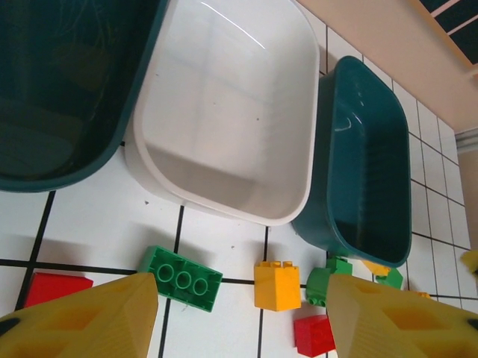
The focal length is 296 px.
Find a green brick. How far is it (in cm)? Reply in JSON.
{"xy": [181, 277], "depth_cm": 23.5}
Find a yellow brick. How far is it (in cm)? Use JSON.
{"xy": [276, 284], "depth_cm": 26.9}
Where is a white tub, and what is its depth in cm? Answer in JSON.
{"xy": [224, 112], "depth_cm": 30.8}
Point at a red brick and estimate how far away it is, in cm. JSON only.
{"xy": [314, 334], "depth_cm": 29.4}
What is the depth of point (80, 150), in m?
0.216
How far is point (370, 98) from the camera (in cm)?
41.2
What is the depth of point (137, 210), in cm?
23.9
